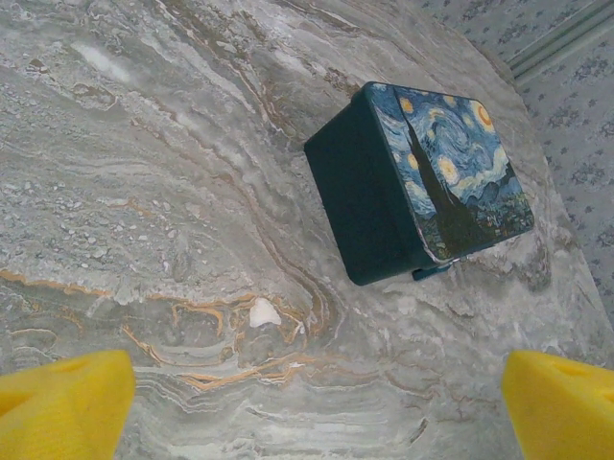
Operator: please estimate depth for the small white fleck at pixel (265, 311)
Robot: Around 23 centimetres
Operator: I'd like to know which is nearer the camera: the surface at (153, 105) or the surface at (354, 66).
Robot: The surface at (153, 105)
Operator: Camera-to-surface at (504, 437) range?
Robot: Around 32 centimetres
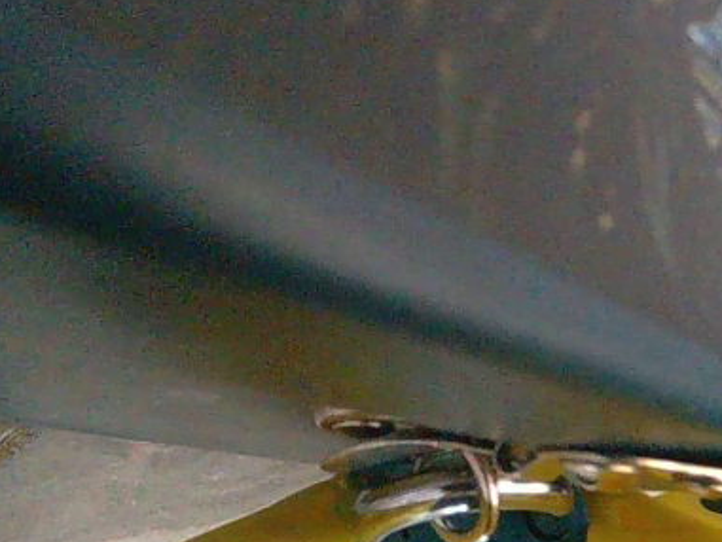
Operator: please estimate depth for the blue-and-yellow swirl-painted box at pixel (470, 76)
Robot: Around 5 centimetres
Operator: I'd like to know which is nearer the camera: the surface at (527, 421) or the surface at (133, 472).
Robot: The surface at (527, 421)
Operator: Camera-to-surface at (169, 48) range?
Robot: Around 4 centimetres
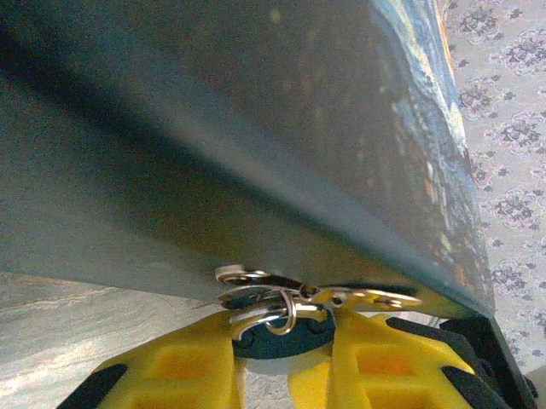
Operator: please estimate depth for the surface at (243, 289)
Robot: Around 8 centimetres
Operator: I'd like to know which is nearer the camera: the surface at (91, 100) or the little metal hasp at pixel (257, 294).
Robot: The surface at (91, 100)
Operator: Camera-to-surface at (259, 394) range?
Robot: Around 20 centimetres
